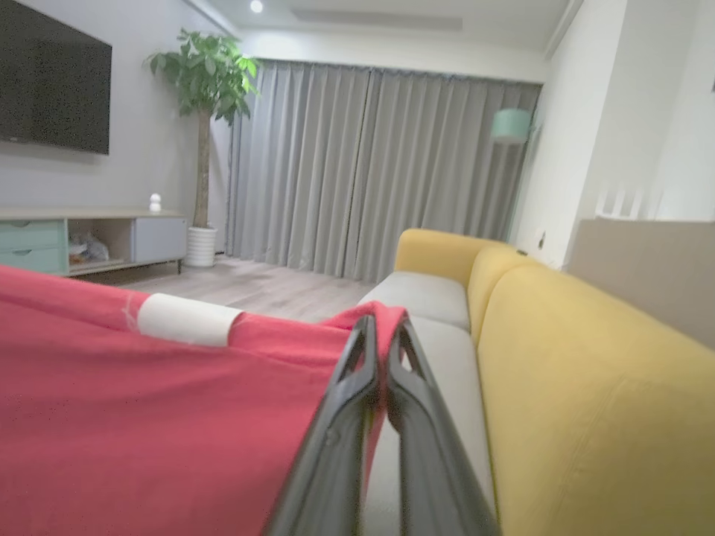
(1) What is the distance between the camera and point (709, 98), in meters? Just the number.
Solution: 1.203
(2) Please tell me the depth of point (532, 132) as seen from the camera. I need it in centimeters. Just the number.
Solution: 322.4
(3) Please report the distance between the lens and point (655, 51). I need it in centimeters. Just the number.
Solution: 140.8
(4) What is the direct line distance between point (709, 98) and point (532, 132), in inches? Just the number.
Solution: 83.9
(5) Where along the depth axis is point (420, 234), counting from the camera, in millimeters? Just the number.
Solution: 2879
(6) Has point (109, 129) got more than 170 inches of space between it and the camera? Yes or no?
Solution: No.
